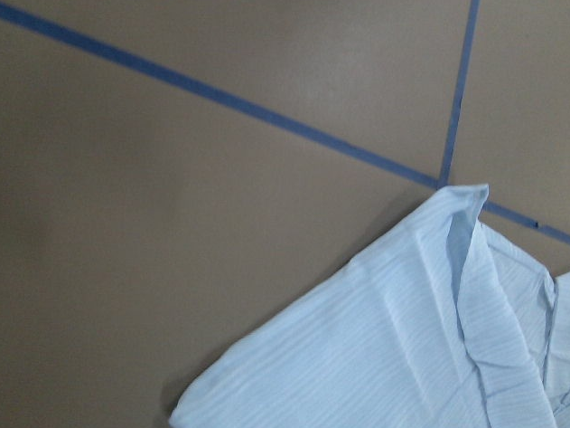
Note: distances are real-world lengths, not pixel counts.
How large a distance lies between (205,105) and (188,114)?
0.042 feet

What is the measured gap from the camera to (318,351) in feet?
0.958

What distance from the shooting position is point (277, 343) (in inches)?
11.04

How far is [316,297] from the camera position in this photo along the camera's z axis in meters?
0.295

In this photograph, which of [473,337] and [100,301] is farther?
[473,337]

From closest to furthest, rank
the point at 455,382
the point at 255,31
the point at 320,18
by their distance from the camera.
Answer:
the point at 255,31, the point at 320,18, the point at 455,382

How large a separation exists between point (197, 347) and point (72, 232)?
3.99 inches

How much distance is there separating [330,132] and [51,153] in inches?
7.14

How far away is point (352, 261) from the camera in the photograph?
1.010 feet

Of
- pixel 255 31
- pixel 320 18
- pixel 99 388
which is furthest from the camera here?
pixel 320 18

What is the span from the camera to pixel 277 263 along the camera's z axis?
0.944 ft

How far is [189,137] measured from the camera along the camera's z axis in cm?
26.6

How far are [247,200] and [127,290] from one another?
9.3 cm

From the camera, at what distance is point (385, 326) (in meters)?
0.314

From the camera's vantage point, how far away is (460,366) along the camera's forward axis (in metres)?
0.347

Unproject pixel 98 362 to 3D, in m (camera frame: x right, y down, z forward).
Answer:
(-0.108, 0.086, 0.242)

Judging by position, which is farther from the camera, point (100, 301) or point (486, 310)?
point (486, 310)

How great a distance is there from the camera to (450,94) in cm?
35.8

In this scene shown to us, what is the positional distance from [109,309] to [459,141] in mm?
301

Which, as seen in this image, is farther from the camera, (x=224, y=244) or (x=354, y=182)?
(x=354, y=182)

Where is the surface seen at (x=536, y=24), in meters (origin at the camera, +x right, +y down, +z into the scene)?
(0.244, -0.184, 0.408)

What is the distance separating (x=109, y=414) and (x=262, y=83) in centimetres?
22.7

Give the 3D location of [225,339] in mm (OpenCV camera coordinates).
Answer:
(-38, 81, 271)
